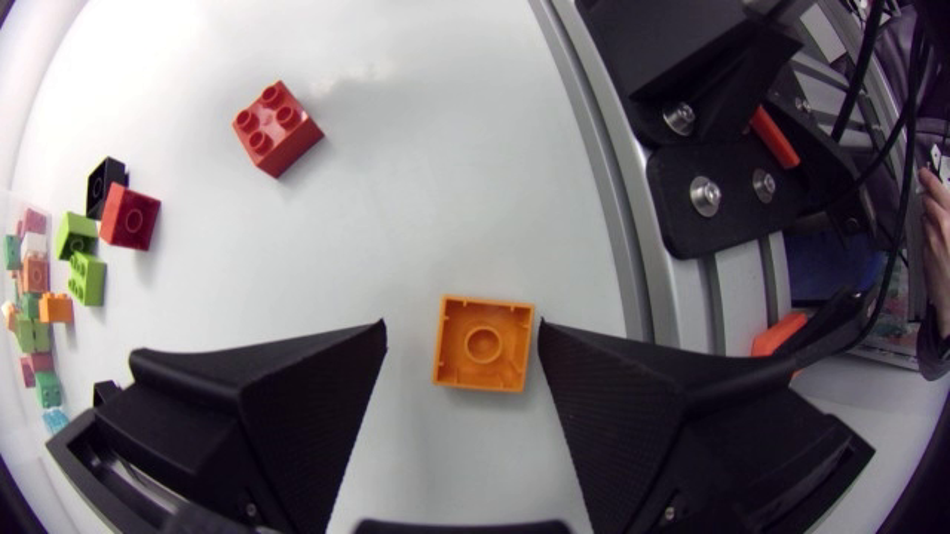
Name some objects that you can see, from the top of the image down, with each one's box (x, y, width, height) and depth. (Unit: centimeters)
- red toy brick: [233, 82, 91, 96]; 12.4 cm
- orange toy brick: [432, 295, 102, 98]; 11.3 cm

